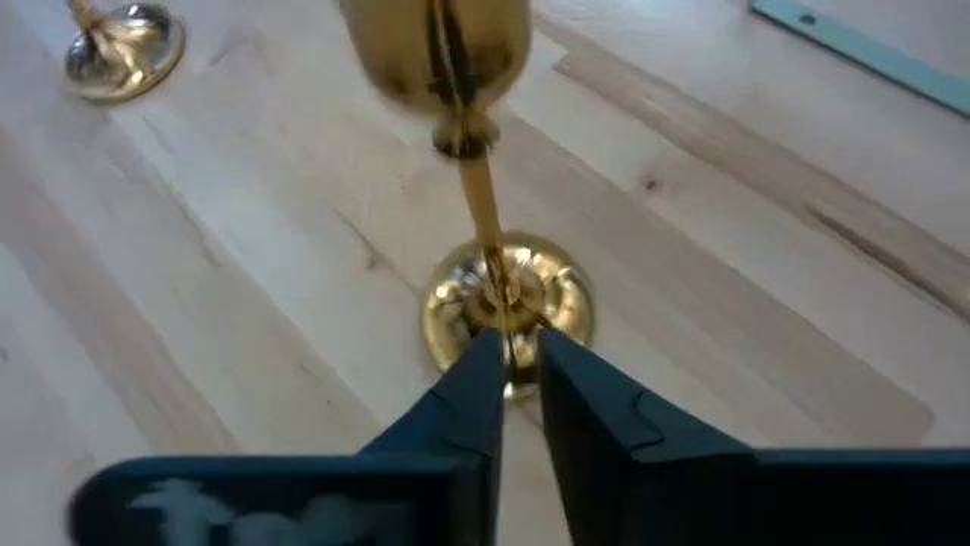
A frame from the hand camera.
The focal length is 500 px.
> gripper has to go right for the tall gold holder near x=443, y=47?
No.
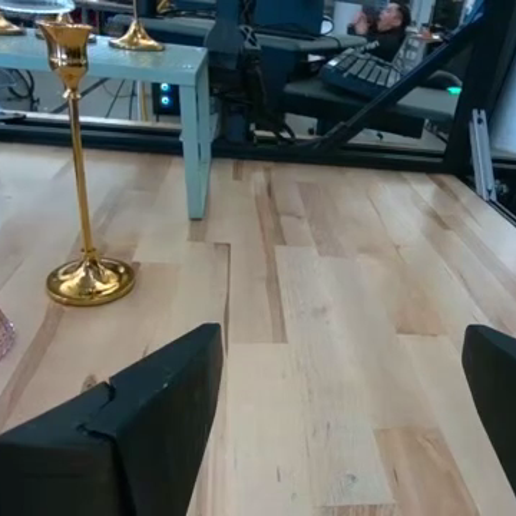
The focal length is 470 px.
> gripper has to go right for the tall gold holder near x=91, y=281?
No.
